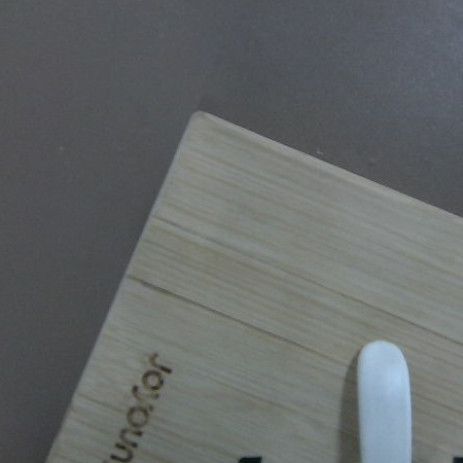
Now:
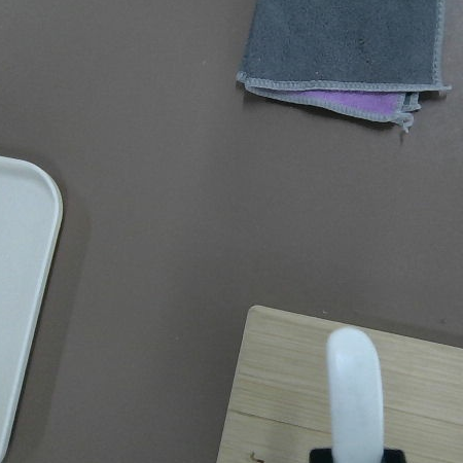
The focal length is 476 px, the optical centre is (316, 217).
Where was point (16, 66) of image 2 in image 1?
out of view
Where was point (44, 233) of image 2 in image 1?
out of view
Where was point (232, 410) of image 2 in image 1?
[131, 276]
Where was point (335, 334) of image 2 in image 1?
moved
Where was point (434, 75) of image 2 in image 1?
out of view
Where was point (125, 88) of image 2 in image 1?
out of view
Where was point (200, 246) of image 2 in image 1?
[127, 0]
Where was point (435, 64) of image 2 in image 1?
out of view
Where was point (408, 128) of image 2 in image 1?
out of view
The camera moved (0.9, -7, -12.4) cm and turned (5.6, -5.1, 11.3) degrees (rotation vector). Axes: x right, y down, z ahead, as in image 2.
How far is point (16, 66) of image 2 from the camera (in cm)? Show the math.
In image 1: out of view, so can't triangulate
Estimated depth ≈ 34.3 cm
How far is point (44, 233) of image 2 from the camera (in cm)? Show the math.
In image 1: out of view, so can't triangulate
Estimated depth ≈ 32.7 cm
